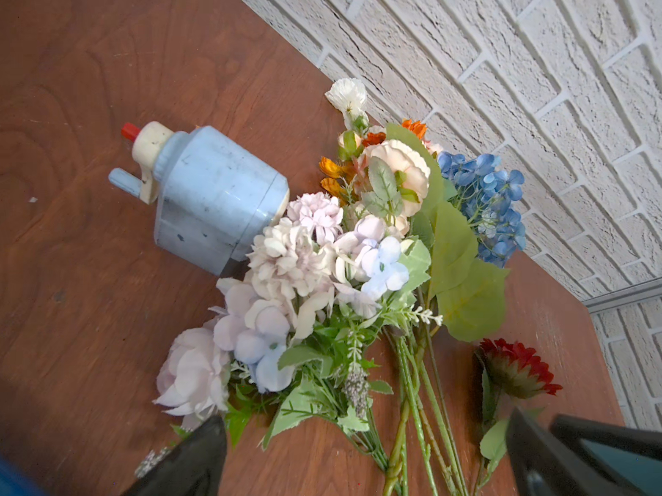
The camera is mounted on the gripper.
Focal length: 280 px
> Could a small rightward step, from the camera's view, help line the gripper up with the red bloom @ (518, 369)?
yes
> To set a sponge in the same half of the image as the red-tipped cap @ (149, 145), should the robot put it in the left or right half?
left
> With pixel x growing to the right, is the x of the red bloom @ (518, 369) minus the x of the red-tipped cap @ (149, 145) negative or positive?
positive
